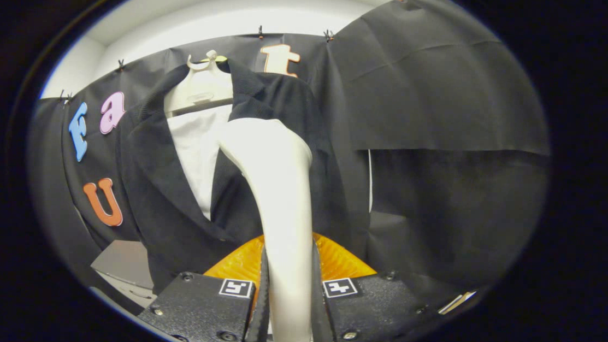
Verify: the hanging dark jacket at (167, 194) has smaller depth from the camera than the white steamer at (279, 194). no
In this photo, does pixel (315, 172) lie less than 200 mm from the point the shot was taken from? no
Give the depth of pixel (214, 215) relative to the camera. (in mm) 225 mm
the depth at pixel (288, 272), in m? 0.094 m
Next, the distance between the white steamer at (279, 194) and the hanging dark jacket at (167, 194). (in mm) 182 mm
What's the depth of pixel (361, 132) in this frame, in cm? 76.9 cm
